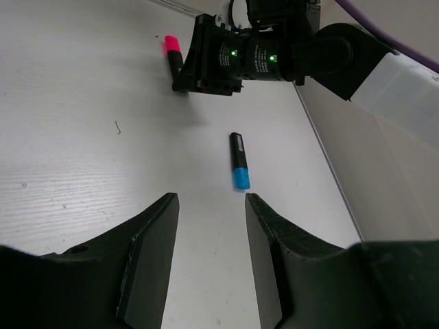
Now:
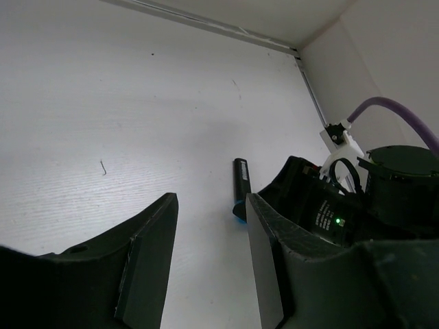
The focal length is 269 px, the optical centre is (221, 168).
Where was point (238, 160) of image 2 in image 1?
[234, 135]
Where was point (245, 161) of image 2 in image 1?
[240, 135]
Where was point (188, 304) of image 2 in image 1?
[196, 252]
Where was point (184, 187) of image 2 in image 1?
[188, 152]
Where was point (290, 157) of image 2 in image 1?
moved
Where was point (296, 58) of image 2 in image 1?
hidden
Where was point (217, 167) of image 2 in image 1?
[216, 139]
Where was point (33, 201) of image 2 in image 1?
[59, 149]
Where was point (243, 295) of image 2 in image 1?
[243, 250]
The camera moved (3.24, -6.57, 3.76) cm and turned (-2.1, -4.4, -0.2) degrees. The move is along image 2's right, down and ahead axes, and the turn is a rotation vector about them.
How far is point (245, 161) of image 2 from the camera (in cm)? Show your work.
Same point in image 1: (240, 135)
Lens distortion: small
With the camera's turn undone = (240, 135) rotated by (2.1, 4.4, 0.2) degrees = (261, 125)
Disparity in y = 125 - 161 = -36 px
Pixels from centre = 125 - 168 = -43 px
Depth = (focal length * move down - pixels from centre * move ahead) / disparity = (269 * (-6.57) - (-43) * 3.76) / (-36) = (-1767.33 - (-161.68)) / (-36) = -1605.65 / (-36) = 44.6 cm
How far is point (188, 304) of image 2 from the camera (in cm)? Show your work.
Same point in image 1: (196, 252)
Lens distortion: small
With the camera's turn undone = (196, 252) rotated by (2.1, 4.4, 0.2) degrees = (217, 241)
Disparity in y = 241 - 304 = -63 px
Pixels from centre = 241 - 168 = 73 px
Depth = (focal length * move down - pixels from centre * move ahead) / disparity = (269 * (-6.57) - 73 * 3.76) / (-63) = (-1767.33 - 274.48) / (-63) = -2041.81 / (-63) = 32.4 cm
